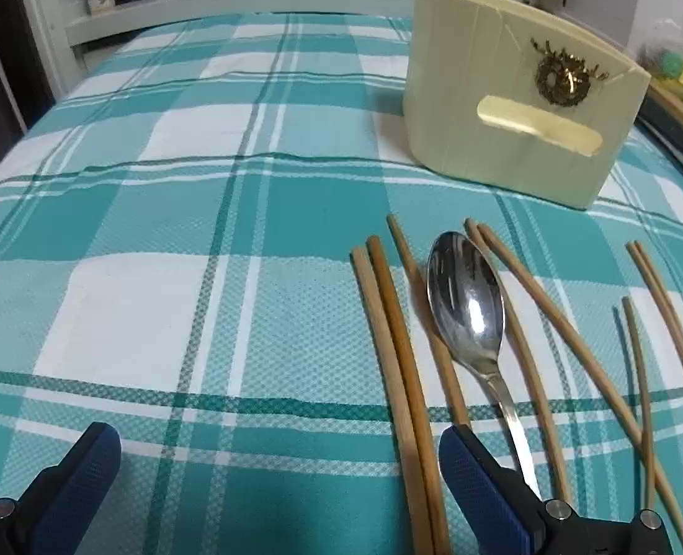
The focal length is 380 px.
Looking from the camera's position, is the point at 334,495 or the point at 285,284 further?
the point at 285,284

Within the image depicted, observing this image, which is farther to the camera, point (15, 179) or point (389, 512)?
point (15, 179)

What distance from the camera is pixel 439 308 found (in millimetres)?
162

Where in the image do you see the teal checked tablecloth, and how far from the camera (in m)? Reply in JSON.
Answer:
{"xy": [156, 279], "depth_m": 0.174}

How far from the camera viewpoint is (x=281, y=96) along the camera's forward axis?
31.6cm

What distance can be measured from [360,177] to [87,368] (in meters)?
0.190

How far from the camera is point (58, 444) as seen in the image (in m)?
0.114

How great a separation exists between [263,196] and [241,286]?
0.224 ft

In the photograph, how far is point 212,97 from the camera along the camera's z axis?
1.026 ft

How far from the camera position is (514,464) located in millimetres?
132

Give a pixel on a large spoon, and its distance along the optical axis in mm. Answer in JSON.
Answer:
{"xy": [473, 316], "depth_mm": 158}

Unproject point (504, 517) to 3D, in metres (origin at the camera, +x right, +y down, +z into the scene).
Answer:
(0.040, 0.052, 0.069)

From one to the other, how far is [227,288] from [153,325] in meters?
0.039

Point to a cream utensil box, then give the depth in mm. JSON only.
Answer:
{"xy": [522, 93], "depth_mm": 196}

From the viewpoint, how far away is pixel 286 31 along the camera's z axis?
1.584ft

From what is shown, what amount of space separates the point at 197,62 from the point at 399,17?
40.0 cm

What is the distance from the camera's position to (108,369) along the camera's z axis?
0.140m

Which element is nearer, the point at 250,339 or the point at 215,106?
the point at 250,339

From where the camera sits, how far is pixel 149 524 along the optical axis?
10.3cm

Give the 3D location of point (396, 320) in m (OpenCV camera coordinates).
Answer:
(0.024, 0.019, 0.168)
